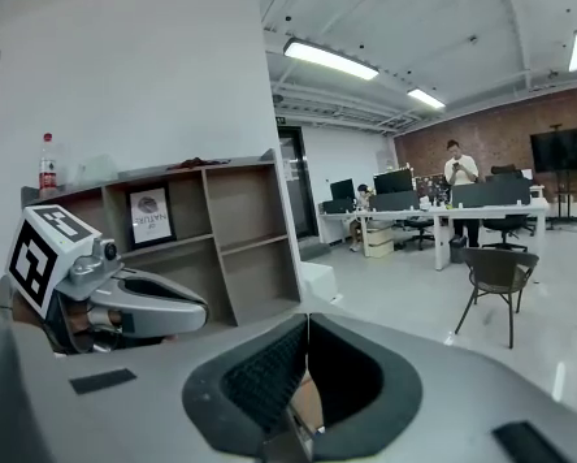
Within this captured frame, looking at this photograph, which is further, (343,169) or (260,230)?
(343,169)

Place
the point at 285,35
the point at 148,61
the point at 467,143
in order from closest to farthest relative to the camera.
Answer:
1. the point at 148,61
2. the point at 285,35
3. the point at 467,143

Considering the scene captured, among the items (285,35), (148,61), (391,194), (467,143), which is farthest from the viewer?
(467,143)

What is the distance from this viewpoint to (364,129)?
4.653m

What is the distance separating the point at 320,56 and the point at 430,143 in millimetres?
4385

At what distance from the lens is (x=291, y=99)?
119.65 inches

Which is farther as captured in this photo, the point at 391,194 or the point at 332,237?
the point at 332,237

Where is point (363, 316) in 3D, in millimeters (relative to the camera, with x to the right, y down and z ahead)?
(679, 801, 1678)

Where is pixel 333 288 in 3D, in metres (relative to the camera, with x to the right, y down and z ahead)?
(0.374, 0.483, 1.611)

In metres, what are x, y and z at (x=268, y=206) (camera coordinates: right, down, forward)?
(-0.086, -0.107, 0.823)

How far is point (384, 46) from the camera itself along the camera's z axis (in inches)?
68.74

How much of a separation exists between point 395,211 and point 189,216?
2.610m

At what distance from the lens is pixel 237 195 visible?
771mm

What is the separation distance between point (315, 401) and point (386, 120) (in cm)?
537.4

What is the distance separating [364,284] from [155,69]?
263.3 cm

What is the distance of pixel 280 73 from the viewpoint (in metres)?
2.247

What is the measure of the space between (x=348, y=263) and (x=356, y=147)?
311.6 cm

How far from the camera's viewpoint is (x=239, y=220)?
78.3 cm

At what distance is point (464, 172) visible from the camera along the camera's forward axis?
1935mm

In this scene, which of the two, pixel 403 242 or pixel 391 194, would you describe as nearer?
pixel 391 194

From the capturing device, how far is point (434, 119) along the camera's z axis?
3.790 meters

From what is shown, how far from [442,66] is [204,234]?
4.045 m

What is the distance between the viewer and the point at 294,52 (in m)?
1.406
